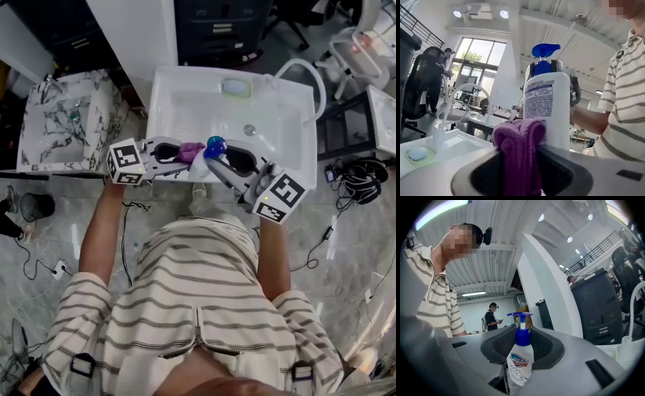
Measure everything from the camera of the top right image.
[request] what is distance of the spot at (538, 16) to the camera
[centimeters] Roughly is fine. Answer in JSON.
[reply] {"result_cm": 156}
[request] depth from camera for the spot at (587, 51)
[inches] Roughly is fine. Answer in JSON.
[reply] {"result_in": 89}
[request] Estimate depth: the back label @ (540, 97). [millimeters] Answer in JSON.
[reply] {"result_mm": 121}
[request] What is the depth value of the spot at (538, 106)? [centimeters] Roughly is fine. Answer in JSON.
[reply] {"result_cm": 12}
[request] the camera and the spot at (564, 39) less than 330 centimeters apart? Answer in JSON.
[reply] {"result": true}
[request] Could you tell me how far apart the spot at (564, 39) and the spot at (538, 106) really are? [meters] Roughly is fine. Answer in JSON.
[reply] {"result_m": 2.69}
